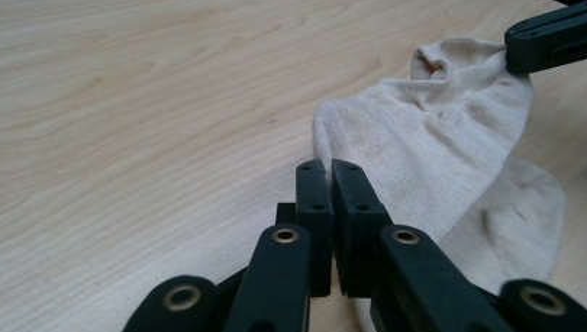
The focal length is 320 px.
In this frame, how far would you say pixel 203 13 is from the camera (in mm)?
335

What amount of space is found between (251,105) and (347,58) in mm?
112

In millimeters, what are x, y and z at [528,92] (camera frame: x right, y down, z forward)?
(132, -41, 174)

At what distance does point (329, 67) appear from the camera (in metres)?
0.29

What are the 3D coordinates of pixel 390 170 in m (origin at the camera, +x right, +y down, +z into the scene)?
(0.040, 0.002, 0.130)

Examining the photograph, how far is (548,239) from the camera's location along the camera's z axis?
0.18 metres

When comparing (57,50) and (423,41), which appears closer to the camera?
(57,50)

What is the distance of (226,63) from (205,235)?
0.17 m

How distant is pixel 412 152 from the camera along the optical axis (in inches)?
5.54

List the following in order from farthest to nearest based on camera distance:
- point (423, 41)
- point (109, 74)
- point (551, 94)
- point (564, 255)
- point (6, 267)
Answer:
point (423, 41) > point (551, 94) > point (109, 74) > point (564, 255) > point (6, 267)

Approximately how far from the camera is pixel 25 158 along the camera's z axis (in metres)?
0.20

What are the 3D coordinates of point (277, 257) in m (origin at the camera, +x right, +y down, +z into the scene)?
(-0.003, 0.019, 0.065)

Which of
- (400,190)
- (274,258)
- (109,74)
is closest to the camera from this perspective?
(274,258)

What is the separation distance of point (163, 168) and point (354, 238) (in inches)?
6.30

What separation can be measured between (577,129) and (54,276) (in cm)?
38.0

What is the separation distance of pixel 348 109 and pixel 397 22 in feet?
0.88

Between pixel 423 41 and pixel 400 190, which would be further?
pixel 423 41

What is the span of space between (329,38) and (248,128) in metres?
0.15

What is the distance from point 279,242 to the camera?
0.228ft

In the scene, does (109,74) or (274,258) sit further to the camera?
(109,74)

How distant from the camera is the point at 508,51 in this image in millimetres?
178

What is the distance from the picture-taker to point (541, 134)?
251mm

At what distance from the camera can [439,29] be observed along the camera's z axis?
0.35 meters
